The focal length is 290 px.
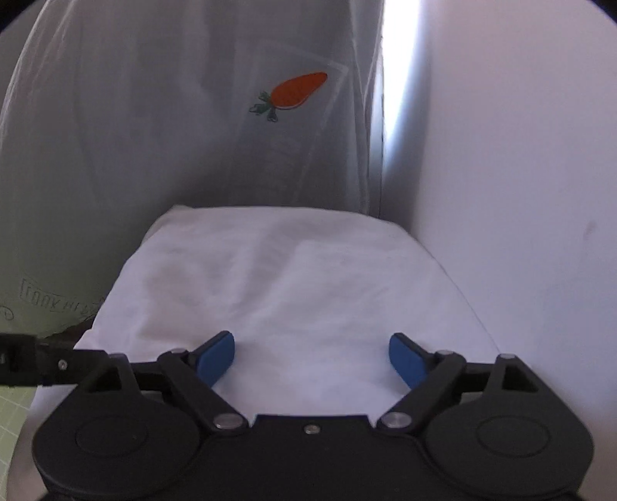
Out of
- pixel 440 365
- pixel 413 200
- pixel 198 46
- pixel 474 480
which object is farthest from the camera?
pixel 413 200

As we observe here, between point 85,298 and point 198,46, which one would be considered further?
point 85,298

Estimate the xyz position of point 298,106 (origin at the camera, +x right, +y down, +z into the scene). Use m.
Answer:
(-0.011, -0.112, 0.180)

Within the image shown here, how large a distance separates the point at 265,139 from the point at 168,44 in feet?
0.36

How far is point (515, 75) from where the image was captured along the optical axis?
104 millimetres

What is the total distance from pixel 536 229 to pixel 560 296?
0.04m

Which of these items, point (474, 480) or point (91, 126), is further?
point (91, 126)

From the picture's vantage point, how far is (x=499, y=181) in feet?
0.47

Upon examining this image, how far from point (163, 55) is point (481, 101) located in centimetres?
22.1

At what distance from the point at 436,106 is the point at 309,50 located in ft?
0.33

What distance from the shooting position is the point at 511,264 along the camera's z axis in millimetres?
141

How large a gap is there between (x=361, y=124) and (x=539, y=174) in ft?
0.42

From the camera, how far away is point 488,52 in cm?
11.7

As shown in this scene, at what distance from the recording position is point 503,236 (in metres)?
0.15

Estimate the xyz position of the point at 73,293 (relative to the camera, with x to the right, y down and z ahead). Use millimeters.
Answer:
(-259, 29, 229)

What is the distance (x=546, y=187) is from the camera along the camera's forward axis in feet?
0.35

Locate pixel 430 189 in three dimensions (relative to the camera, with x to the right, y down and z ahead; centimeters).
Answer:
(9.0, -6.0, 20.5)

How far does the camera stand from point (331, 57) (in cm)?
16.2

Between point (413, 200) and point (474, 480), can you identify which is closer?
point (474, 480)

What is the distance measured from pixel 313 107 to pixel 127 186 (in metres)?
0.16

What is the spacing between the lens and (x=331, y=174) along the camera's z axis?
0.21 m

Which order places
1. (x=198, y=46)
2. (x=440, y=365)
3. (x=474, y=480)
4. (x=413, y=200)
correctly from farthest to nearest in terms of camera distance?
(x=413, y=200) > (x=198, y=46) > (x=440, y=365) > (x=474, y=480)

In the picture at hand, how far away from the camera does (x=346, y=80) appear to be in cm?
17.2
